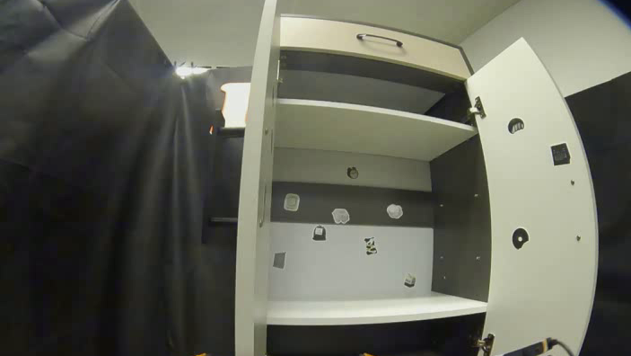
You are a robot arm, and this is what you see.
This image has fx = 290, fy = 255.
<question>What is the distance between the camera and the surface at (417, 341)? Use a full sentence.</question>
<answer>Relative to the camera, the surface at (417, 341) sits at a depth of 25.2 inches.</answer>
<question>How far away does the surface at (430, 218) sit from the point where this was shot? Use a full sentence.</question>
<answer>The distance from the camera to the surface at (430, 218) is 29.6 inches.</answer>
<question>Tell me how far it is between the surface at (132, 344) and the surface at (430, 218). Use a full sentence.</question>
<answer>The surface at (132, 344) and the surface at (430, 218) sit about 37.6 inches from each other.</answer>
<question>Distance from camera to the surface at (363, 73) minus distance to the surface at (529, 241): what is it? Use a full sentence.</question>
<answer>With the surface at (529, 241) set to zero depth, the surface at (363, 73) sits at 11.1 inches.</answer>
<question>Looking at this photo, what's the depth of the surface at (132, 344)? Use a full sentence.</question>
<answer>The surface at (132, 344) appears at a camera distance of 22.0 inches.</answer>
